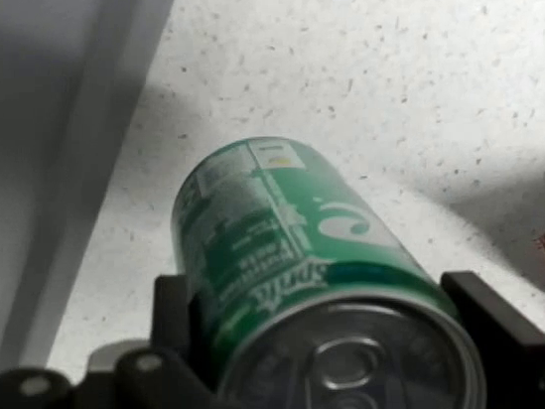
[request] Where along the depth axis is the surface at (405, 338), counting from the camera?
[reply] 14.2cm
[request] Who's closer to the camera, the surface at (488, 117) or the surface at (447, 330)?
[reply] The surface at (447, 330)
[request] How far away does the surface at (226, 119) sit from the point where this was shot?
[reply] 28.4cm
[request] Tell me if the surface at (329, 266) is farther away than the surface at (156, 358).
[reply] Yes
[request] Kindly provide the distance between the surface at (405, 338) and the surface at (488, 117).
[reply] 18.5cm
[request] Along the viewing direction, how far away is the surface at (242, 250)?
[reply] 15.3cm
